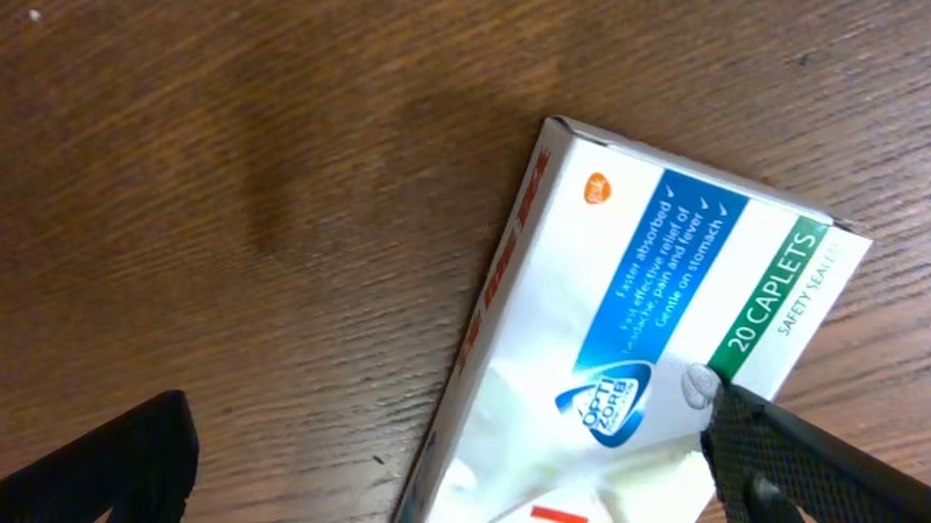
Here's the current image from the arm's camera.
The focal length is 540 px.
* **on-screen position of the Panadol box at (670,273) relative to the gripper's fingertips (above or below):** above
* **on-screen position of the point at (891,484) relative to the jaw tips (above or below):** below
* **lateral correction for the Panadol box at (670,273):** right
